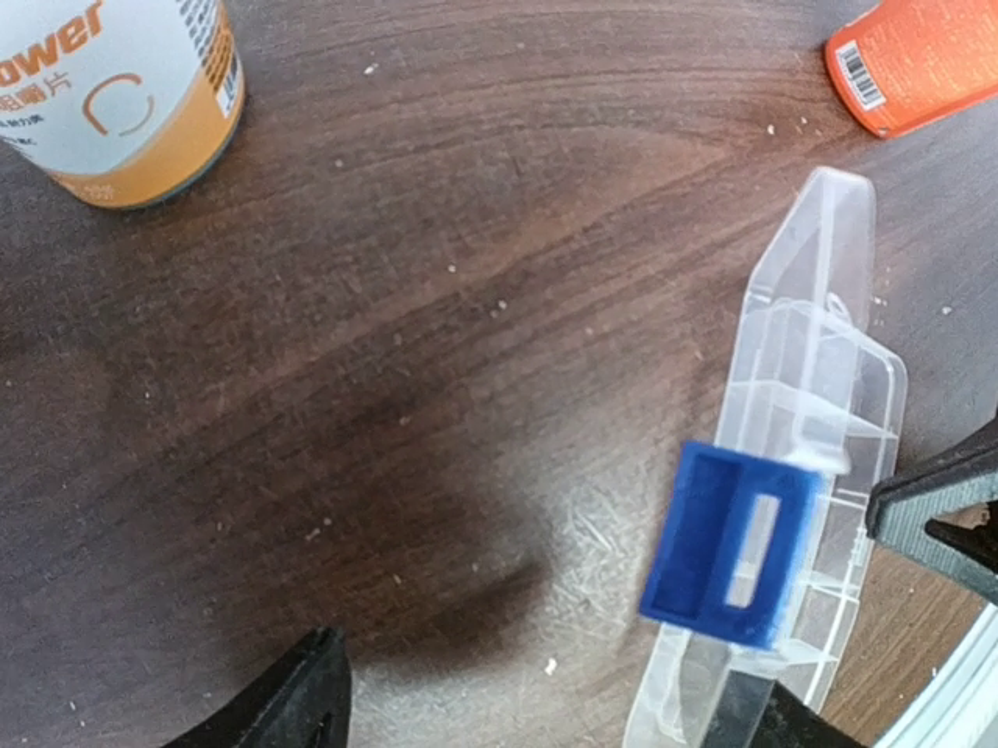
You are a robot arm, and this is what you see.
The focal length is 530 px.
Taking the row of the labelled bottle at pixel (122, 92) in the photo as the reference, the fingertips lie below it.
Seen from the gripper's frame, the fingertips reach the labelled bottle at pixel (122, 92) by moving 64 millimeters to the left, 106 millimeters up and 10 millimeters forward.
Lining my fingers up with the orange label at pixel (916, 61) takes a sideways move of 144 millimeters to the right.
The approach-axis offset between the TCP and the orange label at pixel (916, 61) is 101 millimeters.
